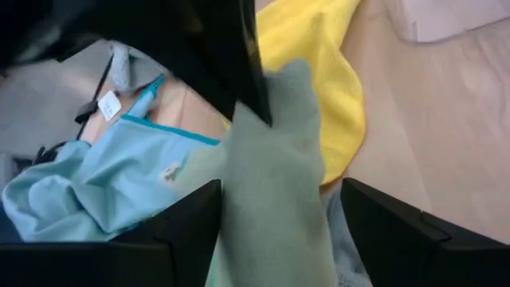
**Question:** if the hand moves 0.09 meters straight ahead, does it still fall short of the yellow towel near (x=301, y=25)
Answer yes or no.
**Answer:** Yes.

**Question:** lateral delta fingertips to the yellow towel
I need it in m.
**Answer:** My estimate is 0.033 meters right.

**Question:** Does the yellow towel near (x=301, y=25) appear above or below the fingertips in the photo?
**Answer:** The yellow towel near (x=301, y=25) appears above the fingertips in the photo.

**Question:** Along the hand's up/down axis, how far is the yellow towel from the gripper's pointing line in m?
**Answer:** That's 0.077 meters up, gripper frame.

